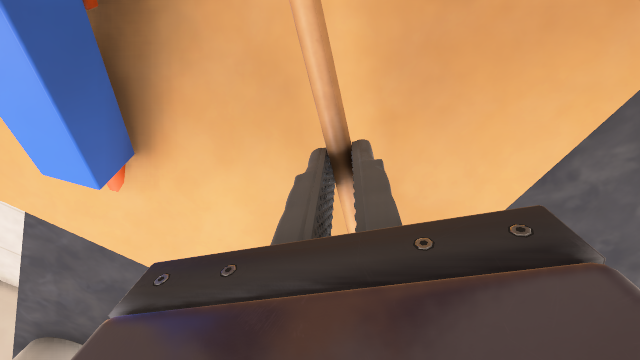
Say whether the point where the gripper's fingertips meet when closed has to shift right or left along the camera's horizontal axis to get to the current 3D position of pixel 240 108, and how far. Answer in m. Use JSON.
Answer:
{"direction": "left", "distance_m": 0.085}

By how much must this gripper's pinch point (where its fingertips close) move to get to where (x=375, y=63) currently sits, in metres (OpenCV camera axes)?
(0.029, -0.080, 0.038)

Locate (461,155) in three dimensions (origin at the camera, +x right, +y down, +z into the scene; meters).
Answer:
(0.127, -0.022, 0.251)

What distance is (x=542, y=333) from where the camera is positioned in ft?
0.138

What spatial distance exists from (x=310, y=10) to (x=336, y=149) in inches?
2.85

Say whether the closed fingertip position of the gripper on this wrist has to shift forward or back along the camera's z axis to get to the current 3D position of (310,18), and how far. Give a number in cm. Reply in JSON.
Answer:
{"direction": "back", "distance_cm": 4.8}

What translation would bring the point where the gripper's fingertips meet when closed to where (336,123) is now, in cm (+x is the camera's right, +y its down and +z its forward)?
(-0.6, -2.0, -2.5)

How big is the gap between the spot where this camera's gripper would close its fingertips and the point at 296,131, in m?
0.083

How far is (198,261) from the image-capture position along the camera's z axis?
3.23 inches

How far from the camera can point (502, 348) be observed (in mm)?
41

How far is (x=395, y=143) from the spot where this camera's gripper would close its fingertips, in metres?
0.086

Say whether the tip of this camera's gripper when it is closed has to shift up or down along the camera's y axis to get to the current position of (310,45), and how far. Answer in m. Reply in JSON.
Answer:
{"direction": "up", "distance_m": 0.056}

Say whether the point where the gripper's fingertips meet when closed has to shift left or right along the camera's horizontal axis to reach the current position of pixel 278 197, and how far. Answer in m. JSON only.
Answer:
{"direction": "left", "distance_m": 0.058}

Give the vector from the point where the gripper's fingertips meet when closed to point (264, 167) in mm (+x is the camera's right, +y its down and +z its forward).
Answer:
(-69, 0, 87)

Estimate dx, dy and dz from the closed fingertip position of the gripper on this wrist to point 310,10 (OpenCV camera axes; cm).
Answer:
(-2.0, -6.9, -4.9)

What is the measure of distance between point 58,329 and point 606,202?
0.745m

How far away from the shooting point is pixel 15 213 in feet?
4.267

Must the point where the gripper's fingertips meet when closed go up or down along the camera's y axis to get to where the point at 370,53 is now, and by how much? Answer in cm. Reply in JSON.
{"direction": "up", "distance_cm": 8.6}

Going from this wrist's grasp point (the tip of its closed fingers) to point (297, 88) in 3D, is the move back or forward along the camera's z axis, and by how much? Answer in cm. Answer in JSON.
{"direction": "forward", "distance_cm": 5.1}
